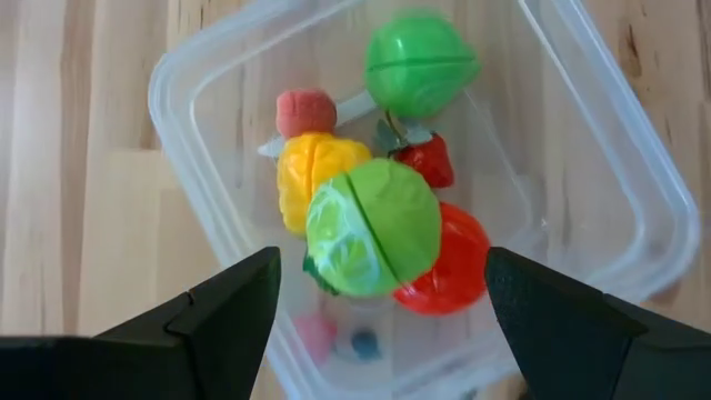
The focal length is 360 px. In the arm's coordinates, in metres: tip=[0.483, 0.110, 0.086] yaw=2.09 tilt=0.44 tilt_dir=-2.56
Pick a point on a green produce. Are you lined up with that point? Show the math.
Green produce: pixel (372, 227)
Going straight down, the gripper lands at: (389, 263)
Error right in the image ≈ -0.005 m
Error up in the image ≈ 0.011 m
Image right, in the arm's axes = (cos(yaw), sin(yaw)) = (cos(2.09), sin(2.09)) = (-0.496, 0.868)
Image up, in the arm's axes = (-sin(yaw), cos(yaw)) = (-0.868, -0.496)
Move = error right · image right + error up · image up = -0.005 · (-0.496, 0.868) + 0.011 · (-0.868, -0.496) = (-0.007, -0.010) m
Target = tip + move = (0.483, 0.110) + (-0.007, -0.010) = (0.476, 0.100) m
Distance to move = √((-0.007)² + (-0.010)²) = 0.012 m
Lined up (within 0.02 m)? 0.012 < 0.02, so yes
